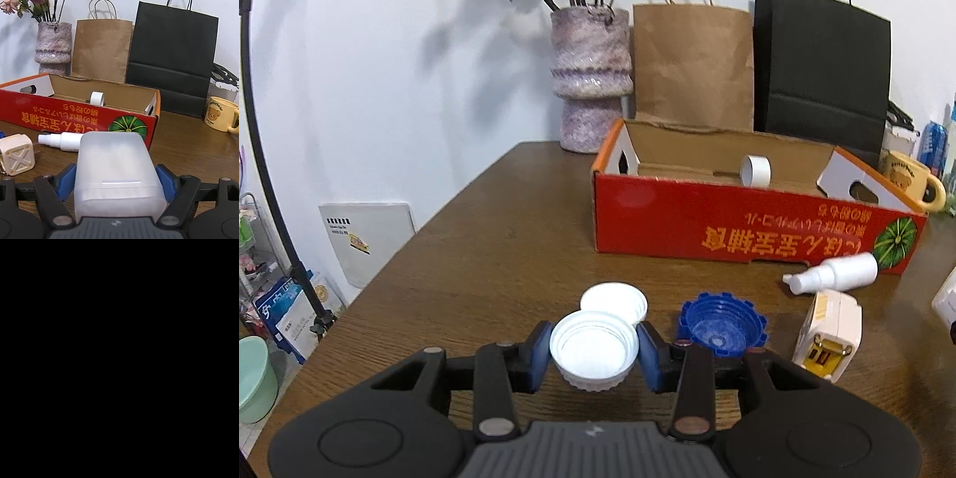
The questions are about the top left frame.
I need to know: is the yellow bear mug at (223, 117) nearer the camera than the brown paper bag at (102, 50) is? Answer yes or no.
Yes.
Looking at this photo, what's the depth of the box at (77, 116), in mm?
Around 285 mm.
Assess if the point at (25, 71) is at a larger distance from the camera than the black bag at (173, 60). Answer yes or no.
Yes.
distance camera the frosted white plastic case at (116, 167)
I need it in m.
The depth is 0.113 m.
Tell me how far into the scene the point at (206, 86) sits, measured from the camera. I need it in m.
It's 0.505 m away.
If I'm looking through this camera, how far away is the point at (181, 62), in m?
Maybe 0.502 m.
